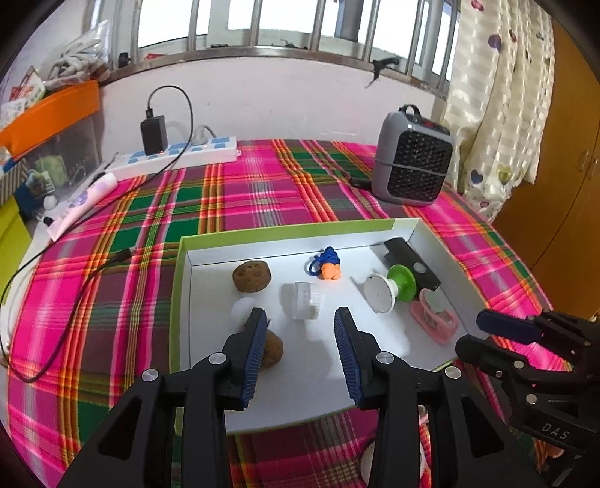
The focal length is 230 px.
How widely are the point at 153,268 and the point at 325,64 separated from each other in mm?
533

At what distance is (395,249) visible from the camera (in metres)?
0.206

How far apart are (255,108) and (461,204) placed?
483mm

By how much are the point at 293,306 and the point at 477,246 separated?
295 mm

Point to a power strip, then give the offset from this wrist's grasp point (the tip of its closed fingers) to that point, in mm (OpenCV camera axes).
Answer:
[209,154], offset (-148, -201, 204)

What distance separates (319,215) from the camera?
0.267 metres

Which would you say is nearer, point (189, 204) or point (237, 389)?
point (237, 389)

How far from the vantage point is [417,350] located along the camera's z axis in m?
0.157

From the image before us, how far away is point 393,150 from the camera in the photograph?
0.823 feet

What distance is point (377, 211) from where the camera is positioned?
0.291 metres

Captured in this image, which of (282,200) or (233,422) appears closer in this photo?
(233,422)

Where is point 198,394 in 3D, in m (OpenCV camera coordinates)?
(-0.032, 0.044, 0.058)

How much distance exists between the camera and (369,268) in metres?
0.213

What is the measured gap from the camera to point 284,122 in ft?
1.577

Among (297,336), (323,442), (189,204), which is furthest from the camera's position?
(189,204)

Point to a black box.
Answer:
[410, 262]

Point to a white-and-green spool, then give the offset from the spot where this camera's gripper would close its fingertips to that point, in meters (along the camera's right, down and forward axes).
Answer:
(389, 288), offset (0.066, -0.010, 0.029)

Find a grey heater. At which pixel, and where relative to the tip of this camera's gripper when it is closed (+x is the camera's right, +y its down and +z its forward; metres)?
[412,165], offset (0.147, -0.152, 0.130)

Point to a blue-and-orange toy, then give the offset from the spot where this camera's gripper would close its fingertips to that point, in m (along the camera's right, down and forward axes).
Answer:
(327, 264), offset (0.023, -0.027, 0.060)

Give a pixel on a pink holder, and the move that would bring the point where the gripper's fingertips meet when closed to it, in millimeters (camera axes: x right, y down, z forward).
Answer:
[434, 318], offset (108, 16, 26)

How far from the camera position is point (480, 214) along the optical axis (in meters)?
0.352

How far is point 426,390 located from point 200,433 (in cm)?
7.3

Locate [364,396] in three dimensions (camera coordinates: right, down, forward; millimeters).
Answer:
(21, 46, 64)
